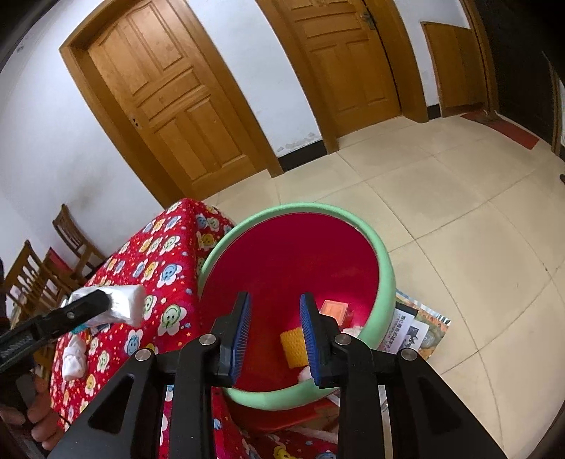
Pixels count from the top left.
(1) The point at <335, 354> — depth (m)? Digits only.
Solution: 0.07
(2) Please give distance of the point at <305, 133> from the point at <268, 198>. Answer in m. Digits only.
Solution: 0.52
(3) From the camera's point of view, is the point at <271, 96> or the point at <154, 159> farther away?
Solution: point at <154, 159>
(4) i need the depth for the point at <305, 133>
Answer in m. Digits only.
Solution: 1.36
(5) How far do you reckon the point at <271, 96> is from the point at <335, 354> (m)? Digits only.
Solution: 1.45
